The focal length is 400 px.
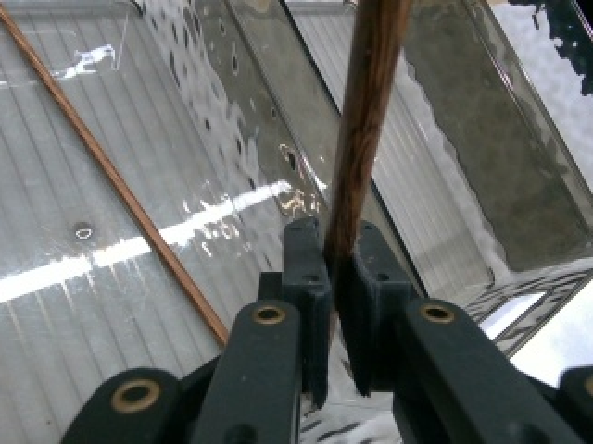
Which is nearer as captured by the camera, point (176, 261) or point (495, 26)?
point (176, 261)

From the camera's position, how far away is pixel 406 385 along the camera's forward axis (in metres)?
0.073

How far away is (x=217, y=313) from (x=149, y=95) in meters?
0.125

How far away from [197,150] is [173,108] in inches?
1.11

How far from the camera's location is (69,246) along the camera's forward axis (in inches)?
7.03

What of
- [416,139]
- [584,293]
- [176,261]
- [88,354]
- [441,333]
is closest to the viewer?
[441,333]

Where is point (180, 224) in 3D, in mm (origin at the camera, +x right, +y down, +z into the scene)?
(-59, 1, 205)

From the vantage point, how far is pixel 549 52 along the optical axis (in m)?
0.389

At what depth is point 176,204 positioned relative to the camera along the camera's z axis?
0.681 feet

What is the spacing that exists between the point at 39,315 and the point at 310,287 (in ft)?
0.467

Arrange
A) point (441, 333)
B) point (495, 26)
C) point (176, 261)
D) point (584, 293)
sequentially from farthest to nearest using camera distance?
point (584, 293), point (495, 26), point (176, 261), point (441, 333)

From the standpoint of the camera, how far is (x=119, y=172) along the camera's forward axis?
0.199 meters

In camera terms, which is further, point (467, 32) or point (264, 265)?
point (467, 32)

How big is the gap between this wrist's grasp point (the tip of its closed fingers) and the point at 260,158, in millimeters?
85

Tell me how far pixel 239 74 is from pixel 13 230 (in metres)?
0.119

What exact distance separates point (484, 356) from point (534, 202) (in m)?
0.255

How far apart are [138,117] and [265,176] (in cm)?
8.3

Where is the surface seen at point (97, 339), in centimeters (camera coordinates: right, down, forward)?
(-8.6, 5.1, 17.2)

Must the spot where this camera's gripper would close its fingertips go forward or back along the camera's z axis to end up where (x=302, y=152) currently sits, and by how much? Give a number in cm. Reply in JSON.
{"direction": "forward", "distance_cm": 5.1}

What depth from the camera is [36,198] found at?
178 millimetres

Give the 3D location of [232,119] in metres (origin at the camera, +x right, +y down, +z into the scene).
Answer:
(-0.031, -0.050, 0.194)

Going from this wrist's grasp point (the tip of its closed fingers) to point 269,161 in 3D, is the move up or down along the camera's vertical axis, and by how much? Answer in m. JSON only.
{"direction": "up", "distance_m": 0.035}

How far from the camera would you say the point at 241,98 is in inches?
7.24

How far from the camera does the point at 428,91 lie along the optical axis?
32.3cm

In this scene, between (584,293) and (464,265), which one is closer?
(464,265)

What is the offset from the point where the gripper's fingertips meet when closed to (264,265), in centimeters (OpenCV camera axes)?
(-2.6, 1.5, 9.8)

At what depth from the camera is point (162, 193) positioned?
206 mm
